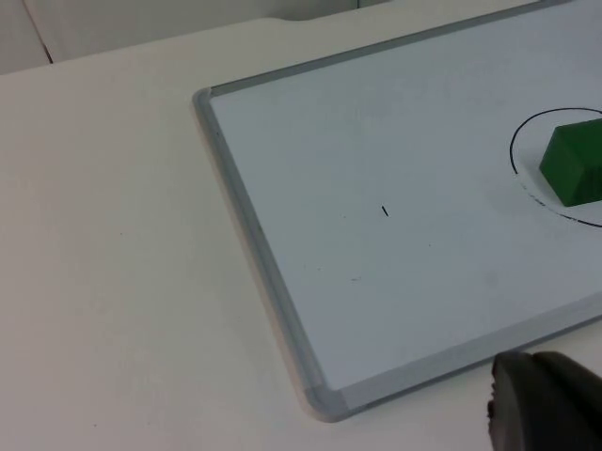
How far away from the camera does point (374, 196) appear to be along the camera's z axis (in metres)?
0.524

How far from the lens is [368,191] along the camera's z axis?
1.736 feet

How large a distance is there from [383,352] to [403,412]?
0.149ft

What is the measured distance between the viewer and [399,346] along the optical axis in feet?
1.401

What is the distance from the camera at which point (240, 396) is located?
41.0 cm

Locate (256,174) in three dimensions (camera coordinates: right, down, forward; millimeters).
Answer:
(-47, -59, 552)

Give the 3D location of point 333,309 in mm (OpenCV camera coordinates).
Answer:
(22, 58, 450)

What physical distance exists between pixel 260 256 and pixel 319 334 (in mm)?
91

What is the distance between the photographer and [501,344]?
0.424 metres

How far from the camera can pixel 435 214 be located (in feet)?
1.661

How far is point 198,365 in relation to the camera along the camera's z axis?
426 mm

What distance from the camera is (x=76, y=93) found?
65.1cm

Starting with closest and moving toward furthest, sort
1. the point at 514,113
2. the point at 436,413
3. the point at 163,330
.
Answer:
the point at 436,413 → the point at 163,330 → the point at 514,113

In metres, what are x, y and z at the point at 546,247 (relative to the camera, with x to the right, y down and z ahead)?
(0.198, 0.010, 0.477)

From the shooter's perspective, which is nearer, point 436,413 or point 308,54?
point 436,413

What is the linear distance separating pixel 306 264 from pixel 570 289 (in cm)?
20.7

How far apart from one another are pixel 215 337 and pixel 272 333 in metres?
0.043

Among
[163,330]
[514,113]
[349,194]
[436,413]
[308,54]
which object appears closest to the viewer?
[436,413]

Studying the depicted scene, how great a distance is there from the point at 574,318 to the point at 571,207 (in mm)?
113

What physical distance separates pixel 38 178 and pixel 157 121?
130 millimetres

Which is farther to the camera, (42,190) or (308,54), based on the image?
(308,54)

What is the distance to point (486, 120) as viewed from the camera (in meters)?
0.582

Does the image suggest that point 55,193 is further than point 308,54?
No
